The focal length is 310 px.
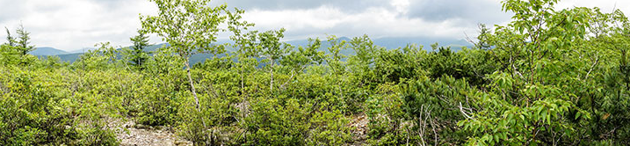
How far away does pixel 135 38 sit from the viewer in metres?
26.9

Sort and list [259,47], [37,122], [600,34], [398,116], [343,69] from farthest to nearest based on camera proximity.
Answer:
1. [600,34]
2. [343,69]
3. [259,47]
4. [398,116]
5. [37,122]

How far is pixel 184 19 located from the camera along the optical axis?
708 cm

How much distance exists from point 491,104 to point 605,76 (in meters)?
1.62

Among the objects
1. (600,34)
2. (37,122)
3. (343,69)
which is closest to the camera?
(37,122)

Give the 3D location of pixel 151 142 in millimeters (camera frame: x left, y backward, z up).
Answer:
(3331, -6420, -1424)

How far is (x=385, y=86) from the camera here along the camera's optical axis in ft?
25.1

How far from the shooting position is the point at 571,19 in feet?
8.82

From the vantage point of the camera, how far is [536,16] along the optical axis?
3053 millimetres

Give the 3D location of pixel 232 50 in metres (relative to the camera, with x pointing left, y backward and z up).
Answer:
(2.11, -8.06, 0.57)

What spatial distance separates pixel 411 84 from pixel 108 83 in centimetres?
813

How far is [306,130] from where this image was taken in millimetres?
5659

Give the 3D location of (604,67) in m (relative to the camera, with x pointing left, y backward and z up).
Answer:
(-4.16, -4.53, 0.08)

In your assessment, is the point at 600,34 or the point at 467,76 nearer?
the point at 467,76

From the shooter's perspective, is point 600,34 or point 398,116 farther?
point 600,34

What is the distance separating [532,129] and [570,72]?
0.69m

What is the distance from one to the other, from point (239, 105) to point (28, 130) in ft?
13.0

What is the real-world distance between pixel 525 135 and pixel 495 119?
56cm

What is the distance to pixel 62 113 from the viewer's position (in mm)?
5067

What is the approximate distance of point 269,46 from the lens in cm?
799

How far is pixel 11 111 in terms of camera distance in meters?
4.72

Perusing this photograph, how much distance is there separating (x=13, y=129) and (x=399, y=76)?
9.06 metres

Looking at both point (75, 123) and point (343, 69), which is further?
point (343, 69)
